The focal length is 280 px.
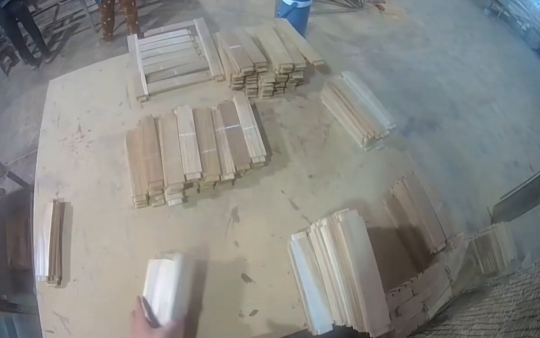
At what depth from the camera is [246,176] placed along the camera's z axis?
75.0cm

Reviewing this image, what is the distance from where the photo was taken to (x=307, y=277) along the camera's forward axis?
1.914 feet

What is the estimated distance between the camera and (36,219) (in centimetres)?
57.7

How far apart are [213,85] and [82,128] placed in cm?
46.9

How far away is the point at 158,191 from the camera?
2.173ft

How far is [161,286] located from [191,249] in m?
0.140

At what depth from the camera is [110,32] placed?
2.086 m

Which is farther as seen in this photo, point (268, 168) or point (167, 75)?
point (167, 75)

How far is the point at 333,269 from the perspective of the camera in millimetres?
532

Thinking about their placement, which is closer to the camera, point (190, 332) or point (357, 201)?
point (190, 332)

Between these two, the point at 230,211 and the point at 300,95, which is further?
the point at 300,95

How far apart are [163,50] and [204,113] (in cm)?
42.2

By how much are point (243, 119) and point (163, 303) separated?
526 millimetres

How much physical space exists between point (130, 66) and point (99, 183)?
49.1 centimetres

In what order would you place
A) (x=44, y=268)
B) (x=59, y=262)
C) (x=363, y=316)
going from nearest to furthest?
(x=363, y=316)
(x=44, y=268)
(x=59, y=262)

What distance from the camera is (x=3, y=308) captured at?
647 mm

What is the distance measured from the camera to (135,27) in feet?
7.068

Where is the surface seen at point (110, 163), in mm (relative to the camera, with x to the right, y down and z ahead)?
(-464, -20, 709)

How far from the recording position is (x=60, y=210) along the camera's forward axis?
0.607 meters

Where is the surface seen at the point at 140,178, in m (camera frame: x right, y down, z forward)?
(-0.335, 0.024, 0.660)

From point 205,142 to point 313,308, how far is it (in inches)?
19.38

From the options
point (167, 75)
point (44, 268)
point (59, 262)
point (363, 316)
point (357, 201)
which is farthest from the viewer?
point (167, 75)

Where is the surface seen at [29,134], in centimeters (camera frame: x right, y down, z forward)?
(-208.4, -34.9, 172.6)
